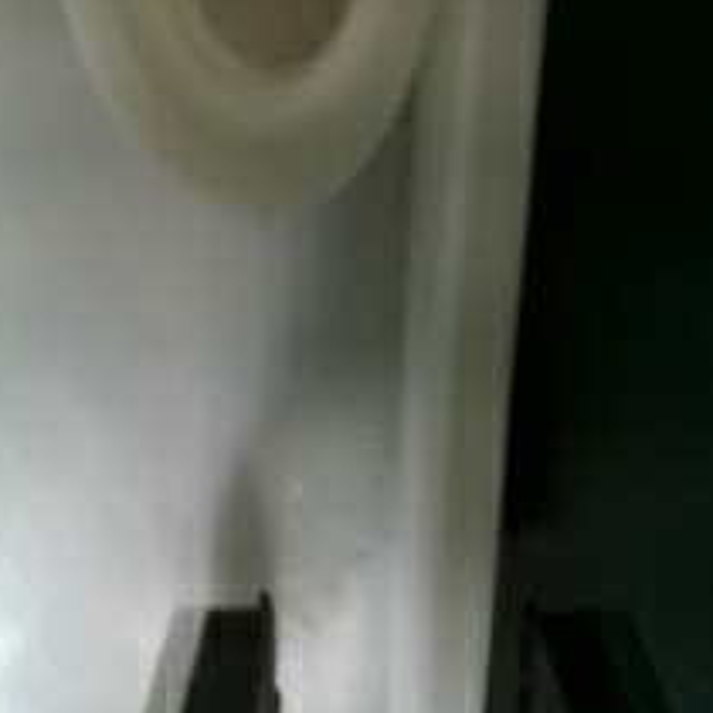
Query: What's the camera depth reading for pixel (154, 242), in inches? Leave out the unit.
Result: 3.1
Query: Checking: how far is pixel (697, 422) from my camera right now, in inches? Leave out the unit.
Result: 3.7
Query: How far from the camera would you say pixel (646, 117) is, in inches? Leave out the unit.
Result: 3.3
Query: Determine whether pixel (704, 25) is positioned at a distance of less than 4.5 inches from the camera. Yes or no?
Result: Yes
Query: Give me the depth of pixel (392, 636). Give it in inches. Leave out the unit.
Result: 3.6
